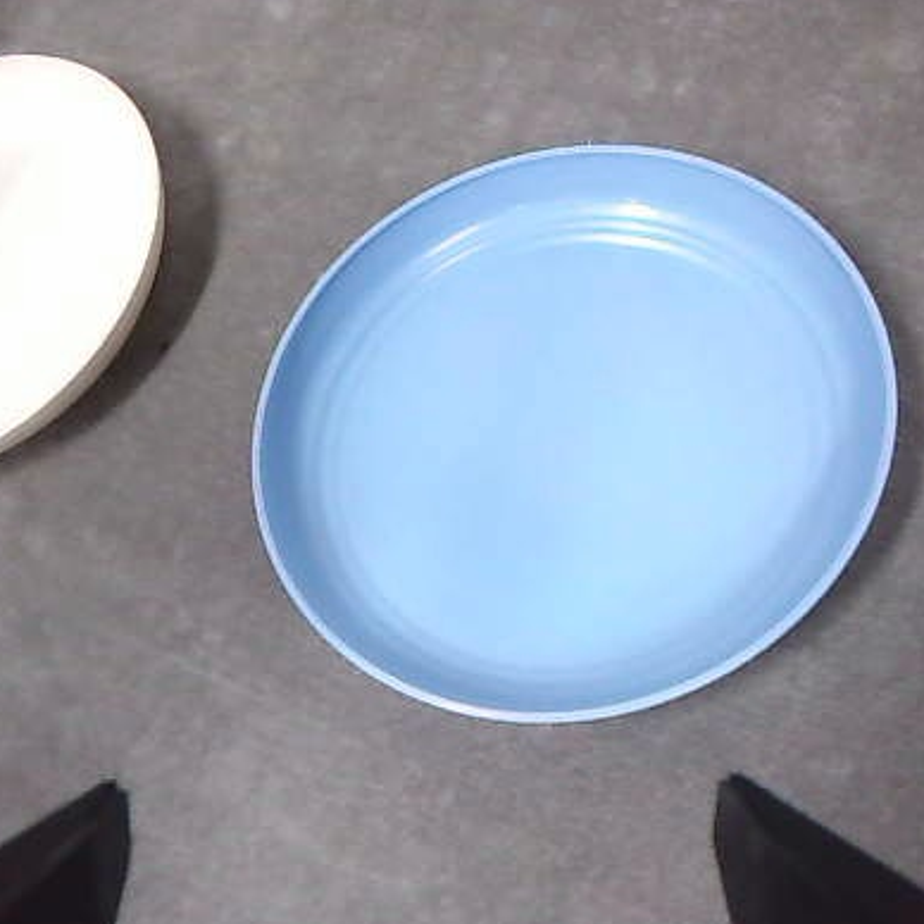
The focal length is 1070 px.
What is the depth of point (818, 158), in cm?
37.3
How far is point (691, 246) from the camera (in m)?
0.36
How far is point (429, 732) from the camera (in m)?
0.34
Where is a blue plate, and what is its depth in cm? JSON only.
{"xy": [575, 427], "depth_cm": 35.6}
